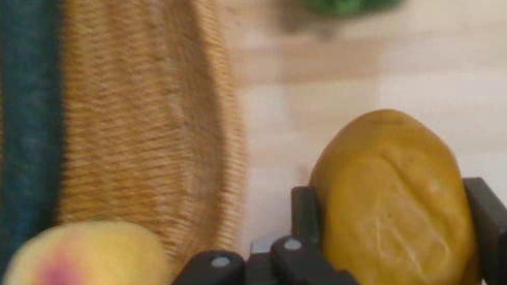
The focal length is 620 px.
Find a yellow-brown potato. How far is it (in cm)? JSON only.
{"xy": [385, 180], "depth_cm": 16.9}
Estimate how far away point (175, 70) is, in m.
0.372
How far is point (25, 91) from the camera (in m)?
0.339
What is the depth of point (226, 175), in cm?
29.0
